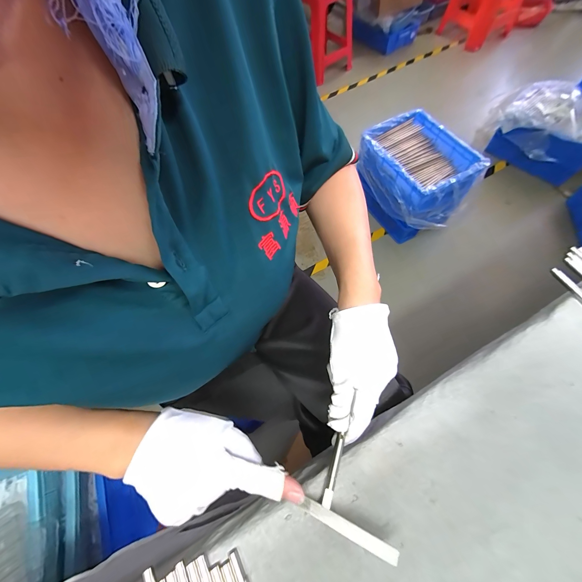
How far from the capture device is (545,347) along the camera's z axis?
0.262m

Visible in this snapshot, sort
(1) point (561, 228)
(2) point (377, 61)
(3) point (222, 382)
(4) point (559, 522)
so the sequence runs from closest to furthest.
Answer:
1. (4) point (559, 522)
2. (3) point (222, 382)
3. (1) point (561, 228)
4. (2) point (377, 61)

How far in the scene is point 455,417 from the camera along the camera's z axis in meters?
0.243

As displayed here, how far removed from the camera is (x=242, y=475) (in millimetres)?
218

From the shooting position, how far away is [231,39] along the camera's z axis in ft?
0.530

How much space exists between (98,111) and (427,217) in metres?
1.082

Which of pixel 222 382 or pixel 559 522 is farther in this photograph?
pixel 222 382

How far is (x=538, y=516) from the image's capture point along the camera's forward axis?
207 mm

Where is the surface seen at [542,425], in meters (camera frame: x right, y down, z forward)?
(0.227, 0.121, 0.235)

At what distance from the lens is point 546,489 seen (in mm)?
214

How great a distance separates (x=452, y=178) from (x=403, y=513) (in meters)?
1.001

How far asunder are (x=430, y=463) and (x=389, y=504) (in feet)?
0.163

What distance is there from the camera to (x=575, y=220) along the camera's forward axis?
1117mm

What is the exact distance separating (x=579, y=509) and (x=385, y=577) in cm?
16.2

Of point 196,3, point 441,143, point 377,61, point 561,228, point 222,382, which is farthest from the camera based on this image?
point 377,61

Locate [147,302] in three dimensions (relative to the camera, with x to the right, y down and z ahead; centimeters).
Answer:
(-9.7, 0.8, 17.6)

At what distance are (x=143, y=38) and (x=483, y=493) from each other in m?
0.375

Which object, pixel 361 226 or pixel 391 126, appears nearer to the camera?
pixel 361 226

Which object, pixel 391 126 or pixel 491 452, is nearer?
pixel 491 452

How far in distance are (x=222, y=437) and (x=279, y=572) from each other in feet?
0.356

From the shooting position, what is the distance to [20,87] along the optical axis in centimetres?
11.4

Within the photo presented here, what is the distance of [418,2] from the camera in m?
1.389

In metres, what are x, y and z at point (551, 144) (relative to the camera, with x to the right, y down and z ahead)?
(1.081, -0.609, 1.084)
